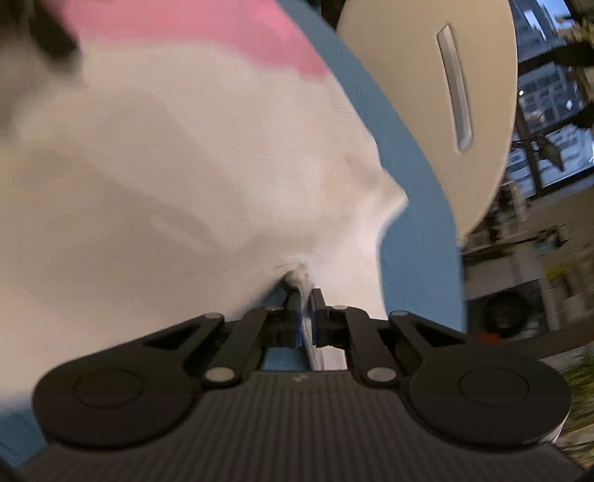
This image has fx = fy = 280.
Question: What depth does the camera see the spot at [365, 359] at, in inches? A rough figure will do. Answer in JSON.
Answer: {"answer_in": 3}

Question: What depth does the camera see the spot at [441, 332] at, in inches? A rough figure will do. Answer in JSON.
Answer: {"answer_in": 3}

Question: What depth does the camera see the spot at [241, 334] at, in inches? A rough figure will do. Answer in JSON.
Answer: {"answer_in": 3}

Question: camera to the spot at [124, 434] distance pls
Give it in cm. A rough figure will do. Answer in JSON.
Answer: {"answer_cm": 4}

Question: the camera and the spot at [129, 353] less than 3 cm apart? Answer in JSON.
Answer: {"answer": false}

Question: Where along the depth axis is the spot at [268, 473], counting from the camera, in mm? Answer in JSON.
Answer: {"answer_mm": 34}

